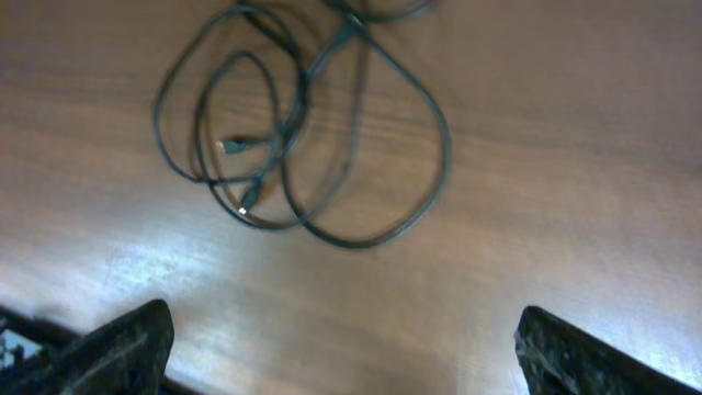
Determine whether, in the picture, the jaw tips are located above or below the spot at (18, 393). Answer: above
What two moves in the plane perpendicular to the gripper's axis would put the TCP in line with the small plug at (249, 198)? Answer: 10 centimeters left and 9 centimeters down
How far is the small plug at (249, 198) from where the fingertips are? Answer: ~30 centimeters
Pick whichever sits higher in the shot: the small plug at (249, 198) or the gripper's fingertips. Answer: the small plug at (249, 198)
